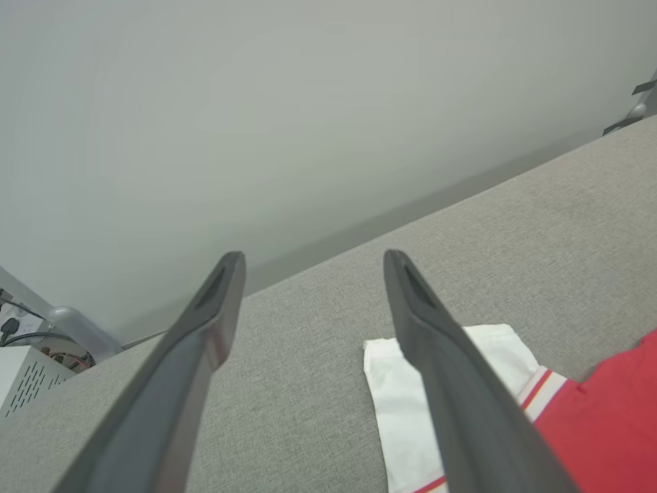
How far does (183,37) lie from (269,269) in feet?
1.290

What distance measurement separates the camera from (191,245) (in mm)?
511

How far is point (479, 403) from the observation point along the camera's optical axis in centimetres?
6.6

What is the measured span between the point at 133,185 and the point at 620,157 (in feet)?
1.958

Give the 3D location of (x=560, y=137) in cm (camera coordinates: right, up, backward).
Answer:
(45.3, 21.4, -70.1)

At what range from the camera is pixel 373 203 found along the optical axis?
0.612 m

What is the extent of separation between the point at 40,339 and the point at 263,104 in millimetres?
685

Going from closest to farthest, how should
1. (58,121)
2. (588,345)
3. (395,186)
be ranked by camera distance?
(588,345) < (58,121) < (395,186)

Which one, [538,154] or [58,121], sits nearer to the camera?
[58,121]

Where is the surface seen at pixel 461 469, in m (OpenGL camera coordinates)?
(0.024, -0.040, -0.063)

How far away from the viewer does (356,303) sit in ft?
1.085

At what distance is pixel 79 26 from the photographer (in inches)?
10.92

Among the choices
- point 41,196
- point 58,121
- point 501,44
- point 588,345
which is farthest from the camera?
point 501,44

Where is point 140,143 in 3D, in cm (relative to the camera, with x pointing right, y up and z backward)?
(-21.3, 11.6, -37.3)

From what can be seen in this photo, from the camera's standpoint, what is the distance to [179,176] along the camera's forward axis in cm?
42.3

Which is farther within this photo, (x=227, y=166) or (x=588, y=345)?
(x=227, y=166)

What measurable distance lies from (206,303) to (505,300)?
29.5 cm

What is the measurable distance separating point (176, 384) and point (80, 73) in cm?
36.7

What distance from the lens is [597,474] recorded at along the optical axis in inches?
9.04

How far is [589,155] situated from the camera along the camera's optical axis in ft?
1.481

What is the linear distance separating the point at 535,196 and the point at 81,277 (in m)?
0.599

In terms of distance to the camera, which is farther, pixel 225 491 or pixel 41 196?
pixel 41 196

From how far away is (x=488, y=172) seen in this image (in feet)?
2.234
